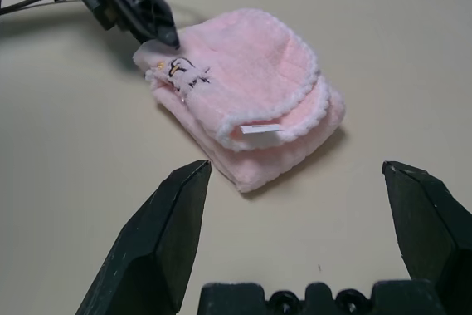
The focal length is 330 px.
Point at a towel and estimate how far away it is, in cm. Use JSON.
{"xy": [249, 95], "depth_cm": 24.6}
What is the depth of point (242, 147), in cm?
22.2
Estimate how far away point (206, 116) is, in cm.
23.0
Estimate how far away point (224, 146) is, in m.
0.226
